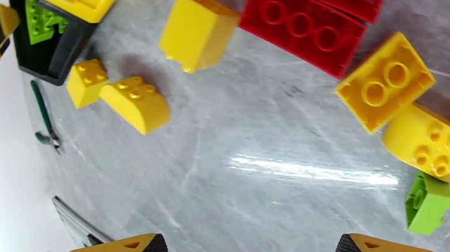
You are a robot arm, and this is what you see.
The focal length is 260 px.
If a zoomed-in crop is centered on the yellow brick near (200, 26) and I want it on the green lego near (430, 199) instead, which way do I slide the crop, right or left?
right
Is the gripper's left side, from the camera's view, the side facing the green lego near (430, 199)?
no
